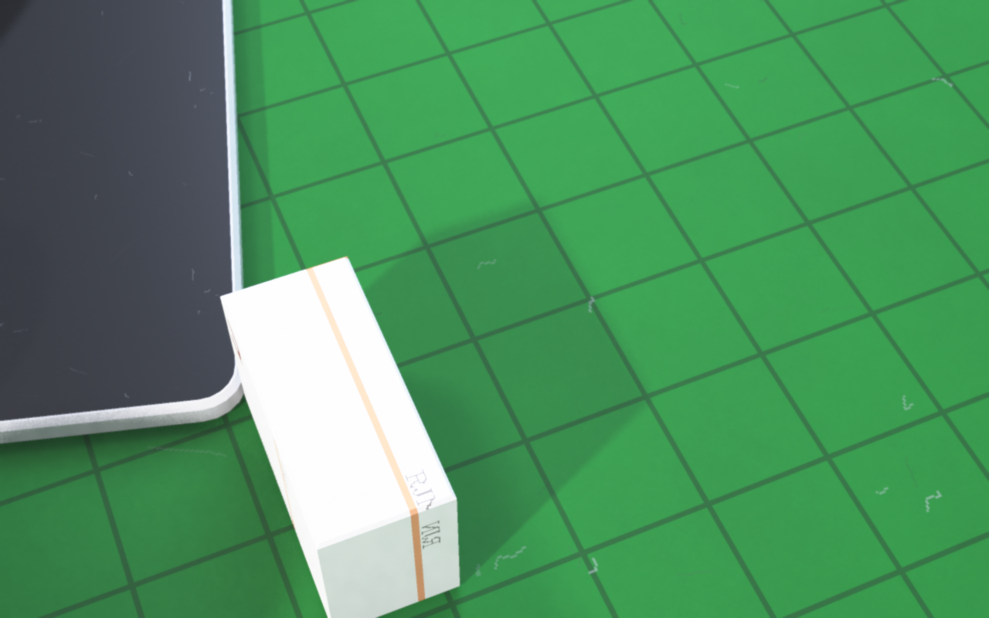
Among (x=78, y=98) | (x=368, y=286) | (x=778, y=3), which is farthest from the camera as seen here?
(x=778, y=3)

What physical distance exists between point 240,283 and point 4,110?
0.298 ft

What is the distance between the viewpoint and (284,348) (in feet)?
1.038

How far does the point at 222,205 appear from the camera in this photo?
0.383 metres

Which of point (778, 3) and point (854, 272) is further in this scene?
point (778, 3)

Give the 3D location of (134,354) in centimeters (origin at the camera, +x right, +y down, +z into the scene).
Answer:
(-8.7, 1.1, 35.6)

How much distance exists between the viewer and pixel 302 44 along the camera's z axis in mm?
430

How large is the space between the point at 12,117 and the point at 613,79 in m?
0.167

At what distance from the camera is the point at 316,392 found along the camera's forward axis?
31.0 centimetres

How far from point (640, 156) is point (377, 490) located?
148 millimetres

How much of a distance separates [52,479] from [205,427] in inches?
1.45

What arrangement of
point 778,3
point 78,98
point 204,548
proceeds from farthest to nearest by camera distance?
point 778,3 → point 78,98 → point 204,548

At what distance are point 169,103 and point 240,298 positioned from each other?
0.336 ft

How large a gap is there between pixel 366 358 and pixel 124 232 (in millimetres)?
97

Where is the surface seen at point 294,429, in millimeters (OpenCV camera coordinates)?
(-41, 25, 304)

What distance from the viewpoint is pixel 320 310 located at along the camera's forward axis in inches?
12.69

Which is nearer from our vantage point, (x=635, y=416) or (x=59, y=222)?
(x=635, y=416)

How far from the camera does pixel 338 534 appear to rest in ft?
0.952

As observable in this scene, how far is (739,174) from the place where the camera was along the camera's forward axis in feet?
1.316

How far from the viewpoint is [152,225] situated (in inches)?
14.93

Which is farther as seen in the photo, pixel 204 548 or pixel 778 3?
pixel 778 3

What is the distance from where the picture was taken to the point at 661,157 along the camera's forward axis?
0.404m

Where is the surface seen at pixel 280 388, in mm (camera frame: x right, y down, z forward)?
(-45, 17, 310)
